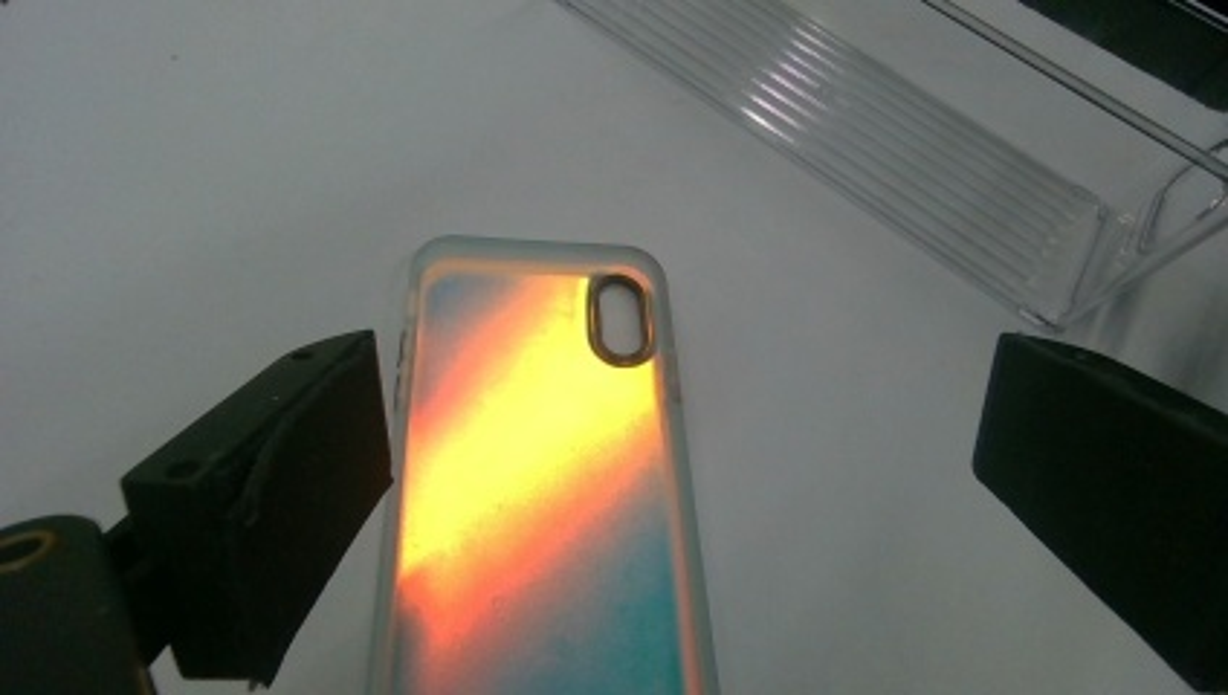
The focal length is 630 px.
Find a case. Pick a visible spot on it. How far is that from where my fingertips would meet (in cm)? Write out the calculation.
Where the fingertips would meet: at (670, 358), depth ≈ 11.2 cm
Case: at (543, 479), depth ≈ 16.3 cm
Ahead = object depth - fingertip depth = 16.3 - 11.2 = 5.1 cm
Right of the fingertips ≈ -2.8 cm
Down from the fingertips ≈ 3.2 cm
Total distance = sqrt(ahead^2 + right^2 + down^2) = sqrt(5.1^2 + (-2.8)^2 + 3.2^2) = 6.6 cm
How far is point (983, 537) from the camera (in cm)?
17.9
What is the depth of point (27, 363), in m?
0.151
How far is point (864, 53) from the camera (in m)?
0.289
